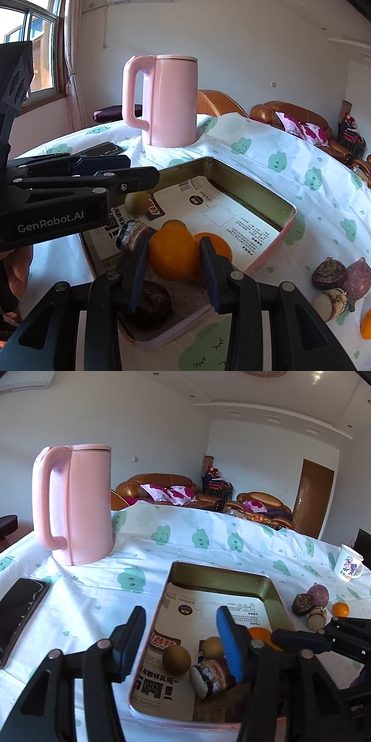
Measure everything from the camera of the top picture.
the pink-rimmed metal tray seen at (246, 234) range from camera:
193 mm.
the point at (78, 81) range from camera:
1509 mm.
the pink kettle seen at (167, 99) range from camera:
344 mm.
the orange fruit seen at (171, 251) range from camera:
95 mm.
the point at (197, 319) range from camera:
84 mm.
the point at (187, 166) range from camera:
237 mm.
